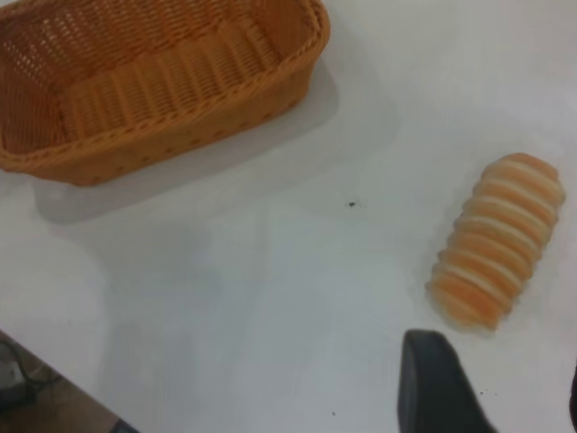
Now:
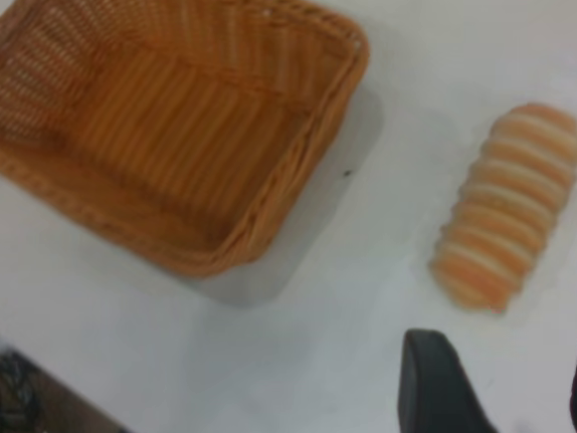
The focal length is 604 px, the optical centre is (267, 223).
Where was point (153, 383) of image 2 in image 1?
[158, 386]
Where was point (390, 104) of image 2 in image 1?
[392, 147]
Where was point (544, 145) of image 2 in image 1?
[531, 187]
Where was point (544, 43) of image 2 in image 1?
[528, 107]
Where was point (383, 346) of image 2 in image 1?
[381, 360]
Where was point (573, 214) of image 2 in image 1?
[554, 252]
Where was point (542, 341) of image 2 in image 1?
[527, 361]
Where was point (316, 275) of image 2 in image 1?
[320, 292]
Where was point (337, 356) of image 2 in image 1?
[338, 367]
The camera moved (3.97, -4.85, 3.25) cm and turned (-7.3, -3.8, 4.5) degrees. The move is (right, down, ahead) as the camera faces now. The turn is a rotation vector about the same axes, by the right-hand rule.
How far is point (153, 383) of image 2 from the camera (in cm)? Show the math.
Match in image 1: (158, 386)
Lens distortion: small
With the camera's turn undone = (158, 386) rotated by (7.3, 3.8, -4.5) degrees = (211, 311)
Parallax in y = 311 − 383 = -72 px
Pixels from centre = 311 − 223 = 88 px
Depth = (focal length × move down − pixels from centre × move ahead) ÷ parallax = (604 × (-4.85) − 88 × 3.25) ÷ (-72) = (-2929.4 − 286) ÷ (-72) = -3215.4 ÷ (-72) = 44.7 cm
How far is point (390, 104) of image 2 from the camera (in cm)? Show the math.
Match in image 1: (392, 147)
Lens distortion: small
With the camera's turn undone = (392, 147) rotated by (7.3, 3.8, -4.5) degrees = (429, 54)
Parallax in y = 54 − 104 = -50 px
Pixels from centre = 54 − 223 = -169 px
Depth = (focal length × move down − pixels from centre × move ahead) ÷ parallax = (604 × (-4.85) − (-169) × 3.25) ÷ (-50) = (-2929.4 − (-549.25)) ÷ (-50) = -2380.15 ÷ (-50) = 47.6 cm
